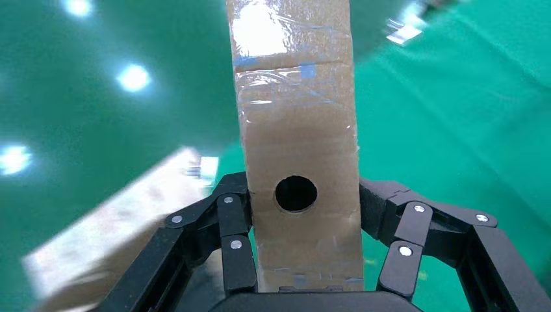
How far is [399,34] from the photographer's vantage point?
27.63 inches

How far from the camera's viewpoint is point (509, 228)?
0.590m

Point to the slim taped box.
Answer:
(296, 117)

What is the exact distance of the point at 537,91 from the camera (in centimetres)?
67.2

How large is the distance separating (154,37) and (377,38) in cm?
54.9

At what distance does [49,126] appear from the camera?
62.1cm

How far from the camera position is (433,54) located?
0.694 metres

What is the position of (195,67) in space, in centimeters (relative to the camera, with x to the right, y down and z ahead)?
(-19.0, -21.5, 66.2)

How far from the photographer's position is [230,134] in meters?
0.626

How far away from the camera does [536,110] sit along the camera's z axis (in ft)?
2.164

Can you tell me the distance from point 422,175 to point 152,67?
661mm

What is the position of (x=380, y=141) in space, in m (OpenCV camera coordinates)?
(0.235, -0.041, 0.637)

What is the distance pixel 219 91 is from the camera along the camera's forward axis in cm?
65.0

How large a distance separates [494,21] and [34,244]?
118.2 cm

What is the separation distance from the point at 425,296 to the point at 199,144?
571 millimetres
